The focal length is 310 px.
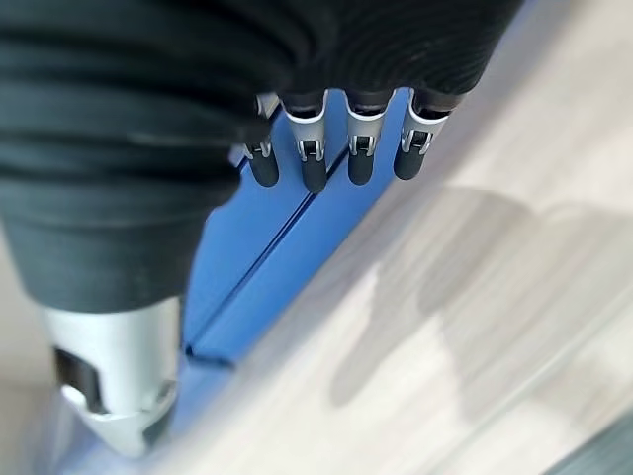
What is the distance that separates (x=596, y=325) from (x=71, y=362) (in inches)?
7.50

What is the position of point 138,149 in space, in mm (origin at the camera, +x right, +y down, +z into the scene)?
(-23, -15, 45)

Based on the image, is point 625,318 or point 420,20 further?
point 625,318

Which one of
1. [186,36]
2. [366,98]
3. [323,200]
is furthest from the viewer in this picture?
[323,200]

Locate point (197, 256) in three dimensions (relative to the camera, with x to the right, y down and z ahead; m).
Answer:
(-0.065, 0.003, 0.195)

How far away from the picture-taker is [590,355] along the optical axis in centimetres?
14.4

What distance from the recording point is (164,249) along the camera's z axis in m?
0.055

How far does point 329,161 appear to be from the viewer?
0.598ft

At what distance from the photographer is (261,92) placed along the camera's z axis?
0.060m

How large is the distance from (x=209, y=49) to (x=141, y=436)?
3.57 inches

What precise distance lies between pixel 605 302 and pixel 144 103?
0.182 meters

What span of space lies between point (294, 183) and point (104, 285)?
14.4 centimetres

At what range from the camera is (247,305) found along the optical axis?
8.85 inches

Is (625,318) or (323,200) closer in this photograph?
(625,318)

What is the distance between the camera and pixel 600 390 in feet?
0.540

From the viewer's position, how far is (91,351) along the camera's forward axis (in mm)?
60

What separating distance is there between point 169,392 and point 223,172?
56 millimetres

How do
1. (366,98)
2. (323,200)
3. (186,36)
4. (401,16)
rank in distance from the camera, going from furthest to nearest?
(323,200)
(366,98)
(401,16)
(186,36)

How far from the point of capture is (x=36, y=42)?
0.114 ft

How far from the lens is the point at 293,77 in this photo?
0.219 ft

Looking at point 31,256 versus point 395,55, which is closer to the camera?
point 31,256

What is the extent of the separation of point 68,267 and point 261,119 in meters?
0.043

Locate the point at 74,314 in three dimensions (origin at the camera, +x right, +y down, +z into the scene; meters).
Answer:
(-0.041, 0.011, 0.056)
